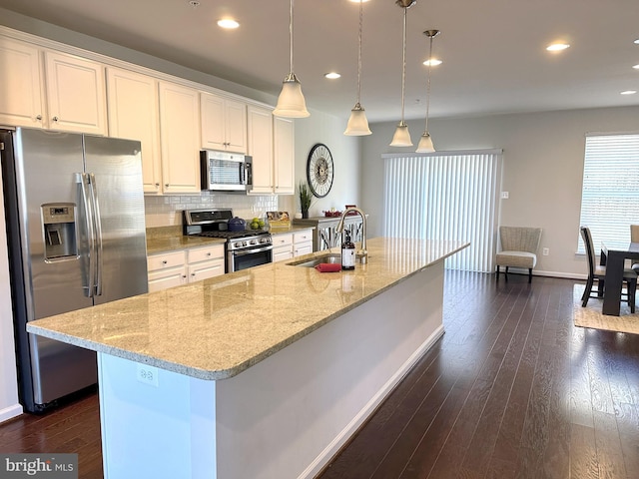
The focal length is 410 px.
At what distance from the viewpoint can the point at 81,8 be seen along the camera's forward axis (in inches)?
111

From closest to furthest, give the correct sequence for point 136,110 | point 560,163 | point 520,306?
point 136,110 → point 520,306 → point 560,163

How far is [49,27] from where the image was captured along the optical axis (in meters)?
3.13

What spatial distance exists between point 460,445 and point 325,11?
2846mm

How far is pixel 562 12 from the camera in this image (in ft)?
9.25

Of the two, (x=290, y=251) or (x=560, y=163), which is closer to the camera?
(x=290, y=251)

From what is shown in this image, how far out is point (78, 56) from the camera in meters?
2.93

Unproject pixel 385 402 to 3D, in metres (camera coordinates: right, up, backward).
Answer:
(0.44, -1.08, -2.75)

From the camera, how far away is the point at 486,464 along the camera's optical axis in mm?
2137

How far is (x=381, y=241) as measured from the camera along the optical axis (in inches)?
154

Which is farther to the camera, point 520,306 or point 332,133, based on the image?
point 332,133

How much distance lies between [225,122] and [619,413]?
4070mm

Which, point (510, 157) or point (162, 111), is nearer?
point (162, 111)

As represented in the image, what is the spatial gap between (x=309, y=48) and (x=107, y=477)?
3.33 meters

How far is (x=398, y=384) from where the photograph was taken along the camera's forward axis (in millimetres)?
2998

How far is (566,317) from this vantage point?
4.62 meters

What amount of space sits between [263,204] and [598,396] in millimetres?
4057

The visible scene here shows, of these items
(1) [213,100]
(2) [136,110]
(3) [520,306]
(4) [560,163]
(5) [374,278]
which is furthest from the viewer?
(4) [560,163]

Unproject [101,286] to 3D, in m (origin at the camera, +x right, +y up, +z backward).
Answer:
(-1.49, -0.32, -2.83)

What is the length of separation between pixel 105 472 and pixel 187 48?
10.7ft

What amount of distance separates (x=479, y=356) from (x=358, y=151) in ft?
17.3

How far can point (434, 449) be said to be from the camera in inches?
89.0

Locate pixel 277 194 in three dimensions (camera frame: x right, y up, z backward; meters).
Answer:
(-0.54, 0.58, -5.29)
